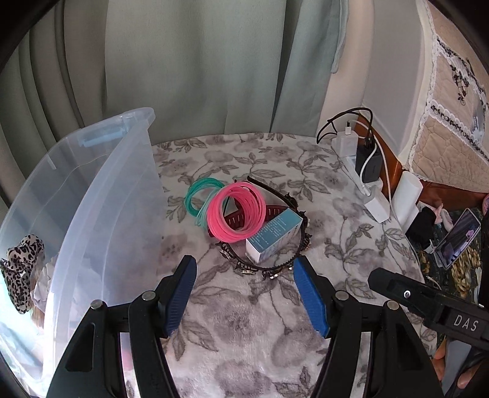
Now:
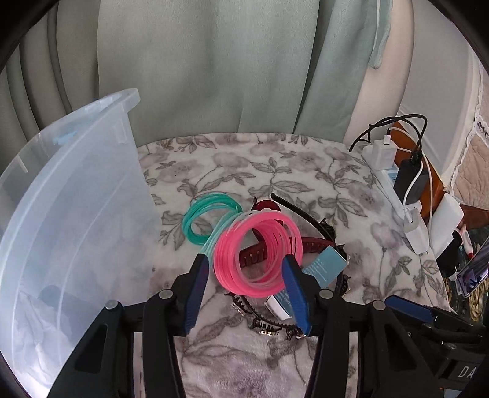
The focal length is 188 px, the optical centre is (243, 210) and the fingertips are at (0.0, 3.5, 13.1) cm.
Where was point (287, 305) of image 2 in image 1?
[259, 246]
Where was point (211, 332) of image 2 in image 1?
[207, 277]
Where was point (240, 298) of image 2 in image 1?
[226, 246]
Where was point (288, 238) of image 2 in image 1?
[257, 203]
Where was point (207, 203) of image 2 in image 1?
[200, 184]
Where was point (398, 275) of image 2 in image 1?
[359, 238]
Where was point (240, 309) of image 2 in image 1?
[226, 254]
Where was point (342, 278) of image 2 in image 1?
[304, 235]
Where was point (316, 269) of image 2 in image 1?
[277, 222]
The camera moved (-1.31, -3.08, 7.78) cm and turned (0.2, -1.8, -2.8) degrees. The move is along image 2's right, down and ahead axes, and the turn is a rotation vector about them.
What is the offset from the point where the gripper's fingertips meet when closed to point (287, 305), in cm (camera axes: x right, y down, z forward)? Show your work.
Match in image 1: (259, 246)
Lens distortion: too large to triangulate
Estimated depth ≈ 12.4 cm
Right of the camera ≈ 3.3 cm
Down from the camera ≈ 7.0 cm
From the fingertips = (right, down, depth) - fingertips = (3.3, 7.0, 12.4) - (0.0, 3.5, 13.1) = (3.3, 3.5, -0.7) cm
Between the fingers? no
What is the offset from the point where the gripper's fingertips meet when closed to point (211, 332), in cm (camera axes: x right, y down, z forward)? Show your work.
Match in image 1: (207, 277)
Lens distortion: too large to triangulate
Estimated depth ≈ 14.6 cm
Right of the camera ≈ -2.9 cm
Down from the camera ≈ 11.3 cm
From the fingertips = (right, down, depth) - fingertips = (-2.9, 11.3, 14.6) - (0.0, 3.5, 13.1) = (-2.9, 7.8, 1.5) cm
Between the fingers? no
